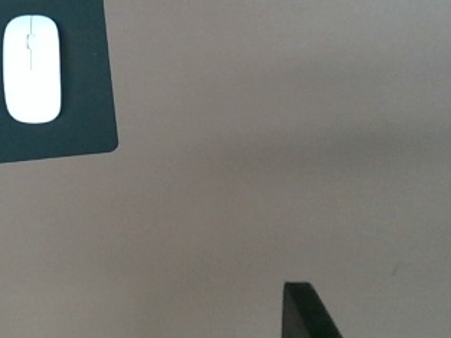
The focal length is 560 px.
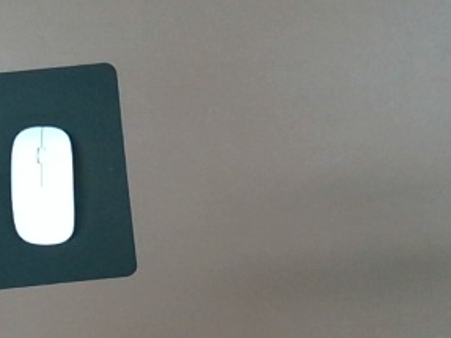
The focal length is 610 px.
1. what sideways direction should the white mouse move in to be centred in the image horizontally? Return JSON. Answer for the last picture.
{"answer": "right"}
